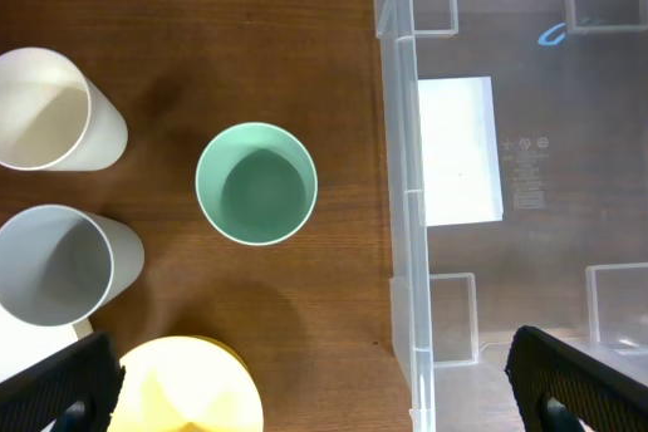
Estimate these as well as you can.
hand lined up w/ the green cup at pixel column 255, row 175 to within 4 cm? Yes or no? Answer: No
Is the separation between the white cup at pixel column 45, row 122 and the tool tip below 20 cm? Yes or no? Answer: No
